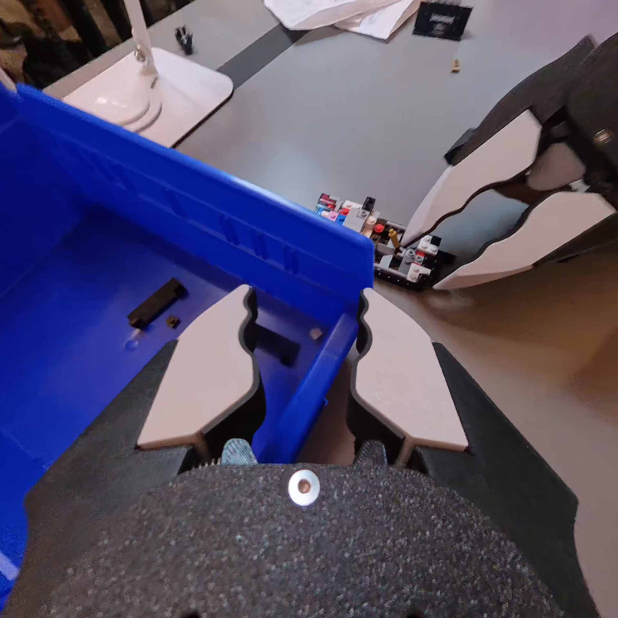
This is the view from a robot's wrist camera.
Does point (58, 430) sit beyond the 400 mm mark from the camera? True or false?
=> false
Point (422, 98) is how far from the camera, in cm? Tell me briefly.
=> The camera sees point (422, 98) at a depth of 30.3 cm.
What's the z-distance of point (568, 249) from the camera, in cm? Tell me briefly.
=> The estimated depth of point (568, 249) from the camera is 14.6 cm.
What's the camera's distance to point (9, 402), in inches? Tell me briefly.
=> In this image, the depth of point (9, 402) is roughly 7.6 in.
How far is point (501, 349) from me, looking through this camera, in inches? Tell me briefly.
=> The distance between the lens and point (501, 349) is 7.9 in.
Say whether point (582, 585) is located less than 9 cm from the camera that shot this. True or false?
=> true
